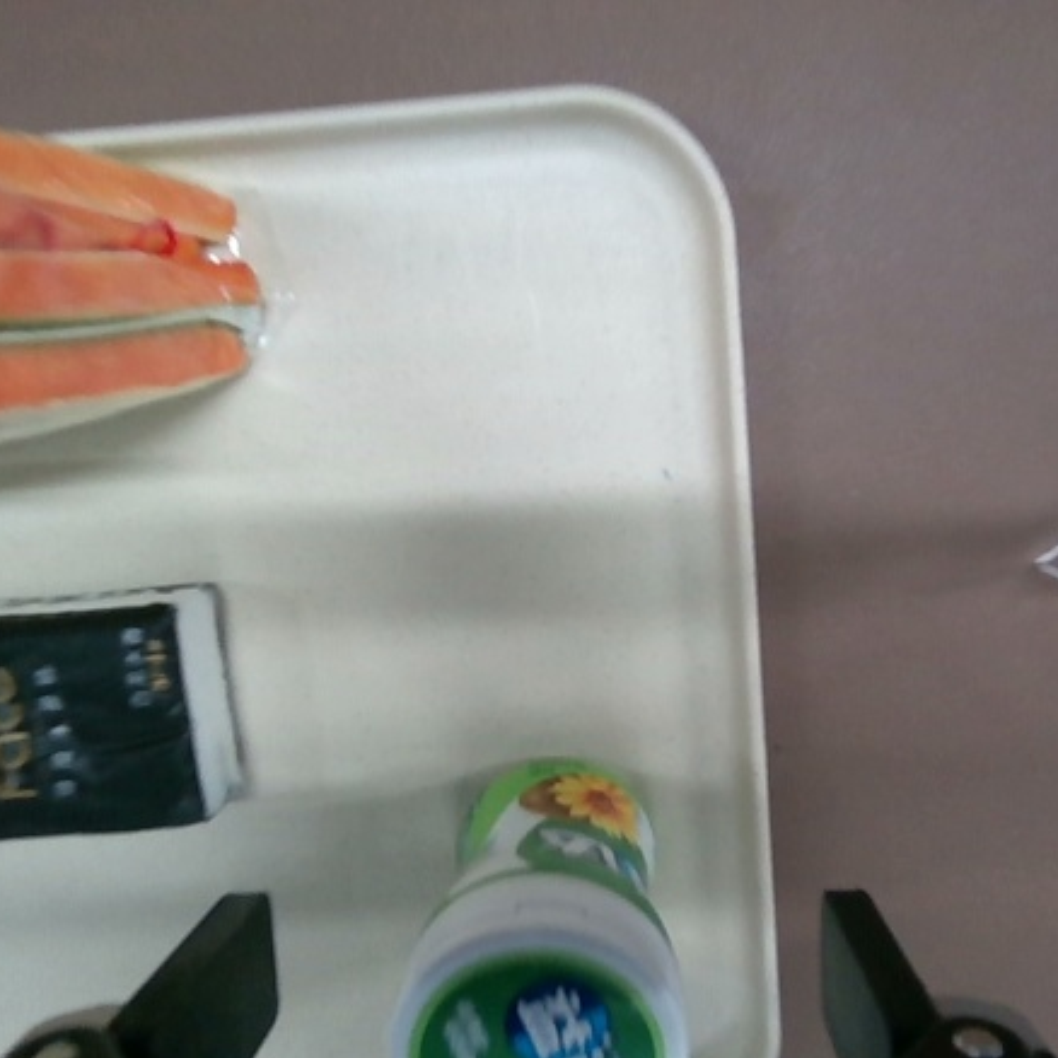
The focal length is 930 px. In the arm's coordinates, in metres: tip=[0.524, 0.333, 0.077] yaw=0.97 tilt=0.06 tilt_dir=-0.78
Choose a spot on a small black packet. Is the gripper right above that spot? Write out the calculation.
Small black packet: pixel (76, 713)
Spot straight below the gripper: (581, 727)
Gap right in the image ≈ -0.111 m
Gap up in the image ≈ 0.016 m
Image right, in the arm's axes = (cos(yaw), sin(yaw)) = (cos(0.97), sin(0.97)) = (0.565, 0.825)
Image up, in the arm's axes = (-sin(yaw), cos(yaw)) = (-0.825, 0.565)
Move = gap right · image right + gap up · image up = -0.111 · (0.565, 0.825) + 0.016 · (-0.825, 0.565) = (-0.076, -0.083) m
Goal = tip + move = (0.524, 0.333) + (-0.076, -0.083) = (0.448, 0.250) m
Distance to move = √((-0.076)² + (-0.083)²) = 0.113 m
Lined up (within 0.02 m)? 0.113 ≥ 0.02, so no
